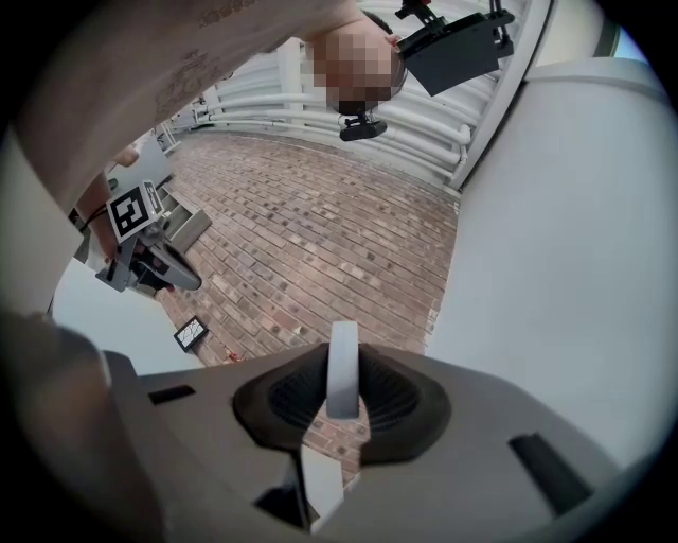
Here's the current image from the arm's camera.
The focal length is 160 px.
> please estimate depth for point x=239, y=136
1555 millimetres.
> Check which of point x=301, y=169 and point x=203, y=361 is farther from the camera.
Point x=301, y=169.
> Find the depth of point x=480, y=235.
632 millimetres.
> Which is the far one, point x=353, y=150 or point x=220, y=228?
Point x=353, y=150.
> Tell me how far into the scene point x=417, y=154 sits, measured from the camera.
1019 millimetres.
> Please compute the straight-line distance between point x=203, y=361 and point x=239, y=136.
2542 millimetres.
